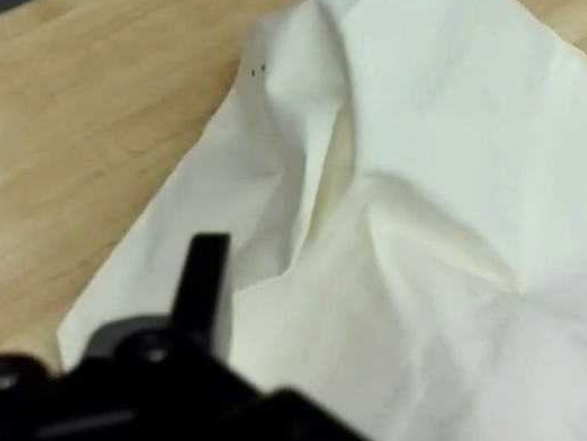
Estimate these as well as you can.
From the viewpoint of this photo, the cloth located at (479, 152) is 44.6 centimeters away.
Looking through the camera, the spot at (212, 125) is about 49.1 centimeters away.
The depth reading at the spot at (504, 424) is 38.7 centimeters.
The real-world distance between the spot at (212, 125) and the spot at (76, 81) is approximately 8.7 centimeters.
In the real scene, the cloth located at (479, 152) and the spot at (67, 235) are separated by 23.1 centimeters, point to point.
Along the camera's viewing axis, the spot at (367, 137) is 39.6 centimeters out.
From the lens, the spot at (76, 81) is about 49.7 centimeters away.
